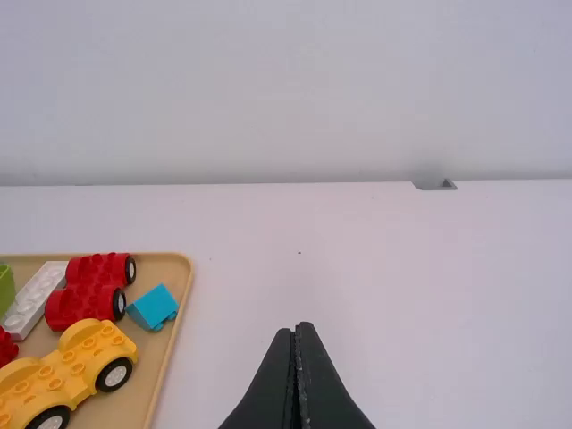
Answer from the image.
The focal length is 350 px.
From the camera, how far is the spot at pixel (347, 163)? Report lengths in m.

0.584 m

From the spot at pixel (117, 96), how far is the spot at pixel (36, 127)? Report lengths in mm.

142 mm

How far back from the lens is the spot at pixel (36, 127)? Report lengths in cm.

52.7 cm

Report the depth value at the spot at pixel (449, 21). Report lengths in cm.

47.4 cm

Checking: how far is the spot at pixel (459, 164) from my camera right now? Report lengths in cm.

59.4 cm

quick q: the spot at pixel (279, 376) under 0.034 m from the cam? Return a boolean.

false

